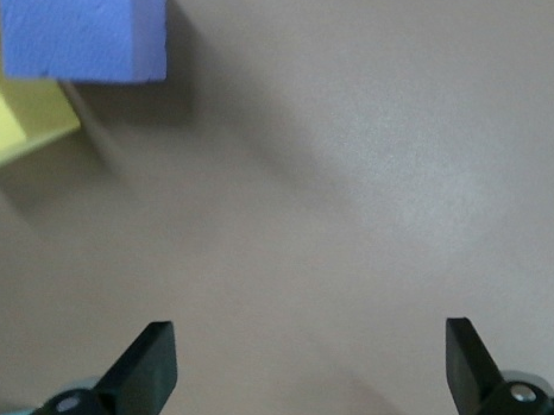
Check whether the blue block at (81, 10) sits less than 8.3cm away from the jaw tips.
no

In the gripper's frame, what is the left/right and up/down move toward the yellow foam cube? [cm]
left 14.8cm, then up 7.2cm

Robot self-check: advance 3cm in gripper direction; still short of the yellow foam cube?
yes

